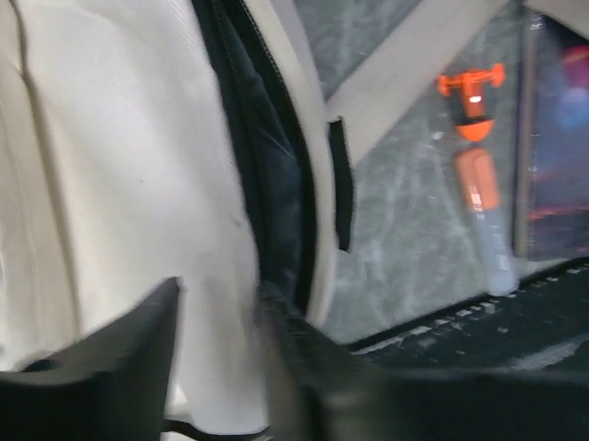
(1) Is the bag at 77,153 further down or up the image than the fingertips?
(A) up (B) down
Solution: A
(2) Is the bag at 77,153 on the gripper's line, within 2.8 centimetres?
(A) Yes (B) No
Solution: B
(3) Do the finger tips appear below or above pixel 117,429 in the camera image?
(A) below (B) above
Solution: B
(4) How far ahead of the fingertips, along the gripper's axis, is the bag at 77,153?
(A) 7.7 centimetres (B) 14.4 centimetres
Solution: A
